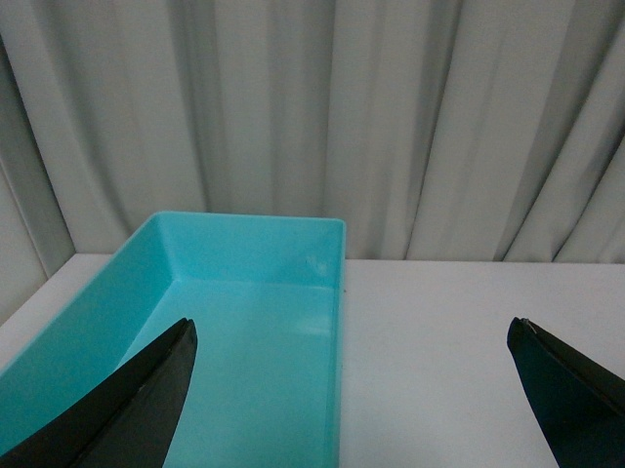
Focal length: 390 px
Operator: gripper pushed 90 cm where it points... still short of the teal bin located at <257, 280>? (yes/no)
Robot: No
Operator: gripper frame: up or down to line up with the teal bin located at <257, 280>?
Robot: Go down.
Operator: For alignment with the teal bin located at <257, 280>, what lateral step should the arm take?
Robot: Around 0.081 m left.
